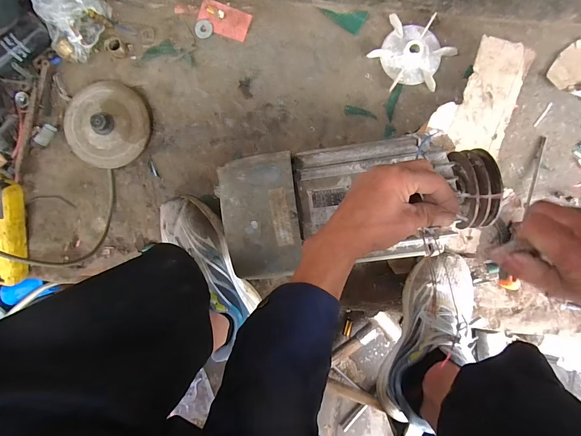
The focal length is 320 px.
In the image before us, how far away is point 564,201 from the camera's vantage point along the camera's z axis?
0.525m

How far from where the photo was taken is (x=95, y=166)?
561 mm

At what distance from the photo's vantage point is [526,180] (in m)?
0.524

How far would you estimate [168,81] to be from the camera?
0.558 m

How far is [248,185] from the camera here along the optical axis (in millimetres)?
378

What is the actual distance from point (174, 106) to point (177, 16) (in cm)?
15.7

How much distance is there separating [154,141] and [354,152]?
0.364 meters

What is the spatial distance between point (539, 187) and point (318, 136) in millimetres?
378

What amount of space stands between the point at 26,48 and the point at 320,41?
1.612 feet

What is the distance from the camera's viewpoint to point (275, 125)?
551 mm

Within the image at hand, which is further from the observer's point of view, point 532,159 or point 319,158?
point 532,159

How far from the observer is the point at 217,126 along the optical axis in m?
0.559

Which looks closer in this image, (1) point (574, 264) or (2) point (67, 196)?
(1) point (574, 264)

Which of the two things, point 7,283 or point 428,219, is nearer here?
point 428,219

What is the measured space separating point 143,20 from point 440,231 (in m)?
0.597

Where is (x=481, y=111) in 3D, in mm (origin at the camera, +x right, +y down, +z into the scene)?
(313, -174, 517)

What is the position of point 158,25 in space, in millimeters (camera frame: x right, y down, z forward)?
(-233, -339, 555)

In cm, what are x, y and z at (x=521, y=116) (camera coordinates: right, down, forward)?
(39.0, -17.1, 53.1)

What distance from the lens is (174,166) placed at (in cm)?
56.2

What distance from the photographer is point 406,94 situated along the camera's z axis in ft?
1.770

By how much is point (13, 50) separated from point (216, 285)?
1.655ft

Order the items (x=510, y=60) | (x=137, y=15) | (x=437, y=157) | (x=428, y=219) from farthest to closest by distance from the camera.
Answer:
(x=137, y=15)
(x=510, y=60)
(x=437, y=157)
(x=428, y=219)

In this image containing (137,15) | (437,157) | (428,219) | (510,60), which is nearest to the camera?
(428,219)
